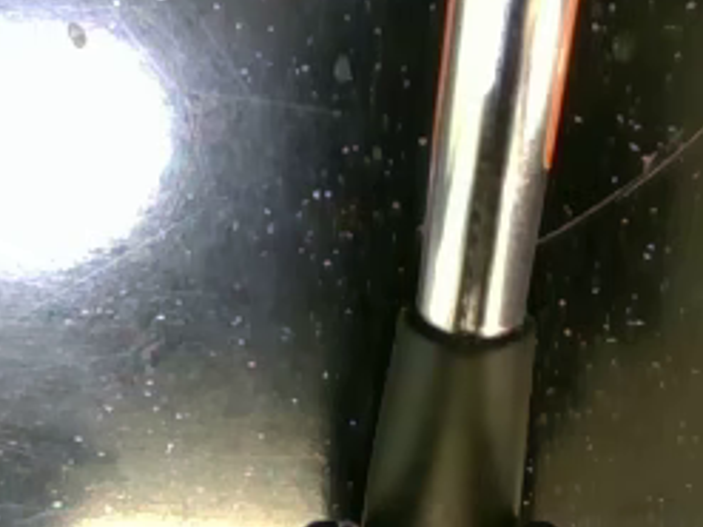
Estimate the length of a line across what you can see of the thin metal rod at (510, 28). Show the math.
Real size ≈ 1.0 cm
Edges: (449, 20), (570, 37)
Apparent size = √((570 − 449)² + (37 − 20)²) = 122 px
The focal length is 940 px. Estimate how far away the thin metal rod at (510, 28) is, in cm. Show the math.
Distance from the camera = focal length × real size / apparent size = 940 × 1.0 / 122 = 7.7 cm
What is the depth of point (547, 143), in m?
0.08
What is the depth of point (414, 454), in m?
0.09
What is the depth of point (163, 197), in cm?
9.0
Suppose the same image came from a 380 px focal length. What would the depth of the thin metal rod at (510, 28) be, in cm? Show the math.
Distance from the camera = focal length × real size / apparent size = 380 × 1.0 / 122 = 3.1 cm
